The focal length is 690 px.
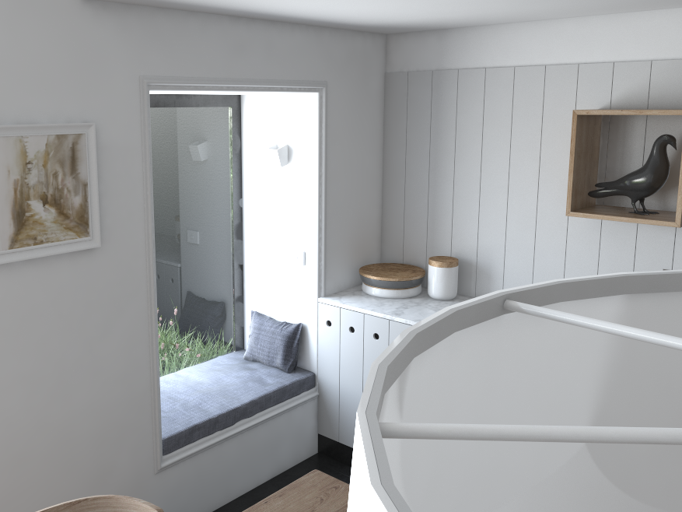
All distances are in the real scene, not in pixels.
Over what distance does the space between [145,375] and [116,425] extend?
9.0 inches

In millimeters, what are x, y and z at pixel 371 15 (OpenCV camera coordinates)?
(131, -1059, 3012)

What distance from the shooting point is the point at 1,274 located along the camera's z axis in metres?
2.30

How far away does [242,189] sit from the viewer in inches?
155

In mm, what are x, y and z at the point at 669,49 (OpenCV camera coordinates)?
(1375, -870, 2985)

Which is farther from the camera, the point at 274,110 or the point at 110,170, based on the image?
the point at 274,110

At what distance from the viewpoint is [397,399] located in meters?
0.28

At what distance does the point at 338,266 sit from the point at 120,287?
1.40m

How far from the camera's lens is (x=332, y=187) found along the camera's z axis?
3648mm

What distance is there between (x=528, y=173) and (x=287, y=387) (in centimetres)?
163

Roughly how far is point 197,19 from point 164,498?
208 centimetres

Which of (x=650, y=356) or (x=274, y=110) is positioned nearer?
(x=650, y=356)

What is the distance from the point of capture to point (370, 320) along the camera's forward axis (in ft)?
11.4

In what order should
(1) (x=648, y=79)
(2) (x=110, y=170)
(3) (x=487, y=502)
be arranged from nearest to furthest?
(3) (x=487, y=502) → (2) (x=110, y=170) → (1) (x=648, y=79)

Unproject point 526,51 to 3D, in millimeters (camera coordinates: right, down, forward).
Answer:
(885, -985, 3360)

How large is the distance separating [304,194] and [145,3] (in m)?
1.40

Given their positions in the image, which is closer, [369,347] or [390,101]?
[369,347]

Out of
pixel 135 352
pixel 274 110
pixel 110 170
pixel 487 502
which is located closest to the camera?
pixel 487 502

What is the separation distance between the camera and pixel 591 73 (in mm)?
3186

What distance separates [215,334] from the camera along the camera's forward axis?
13.0 feet

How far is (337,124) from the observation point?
11.8 feet

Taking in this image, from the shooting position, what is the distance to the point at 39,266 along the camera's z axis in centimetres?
240

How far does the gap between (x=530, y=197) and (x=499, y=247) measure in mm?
311
